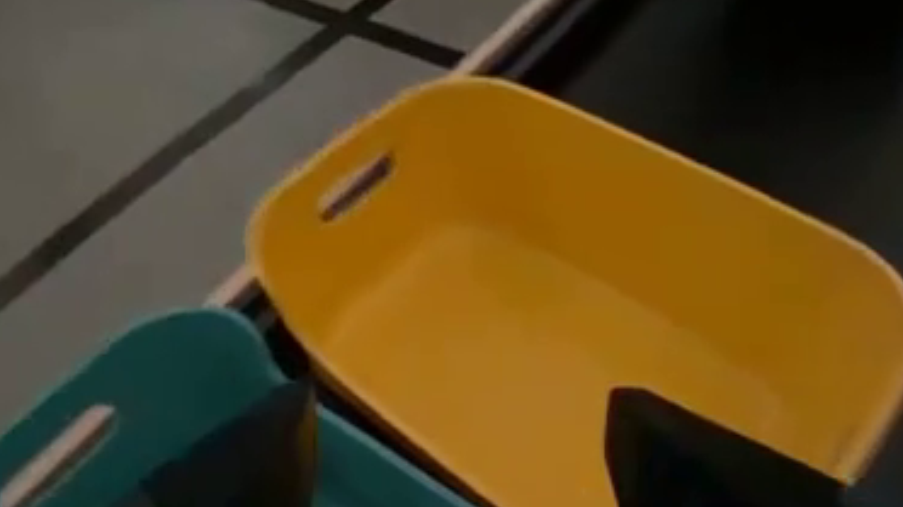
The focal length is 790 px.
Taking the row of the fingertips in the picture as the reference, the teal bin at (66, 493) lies below it.
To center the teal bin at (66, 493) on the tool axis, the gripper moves 9 centimeters left and 6 centimeters down.
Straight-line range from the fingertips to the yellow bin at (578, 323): 15 centimeters.
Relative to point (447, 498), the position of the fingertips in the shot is higher.
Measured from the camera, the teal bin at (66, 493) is 20 centimeters away.
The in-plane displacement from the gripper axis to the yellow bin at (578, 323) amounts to 5 centimeters right and 4 centimeters down.
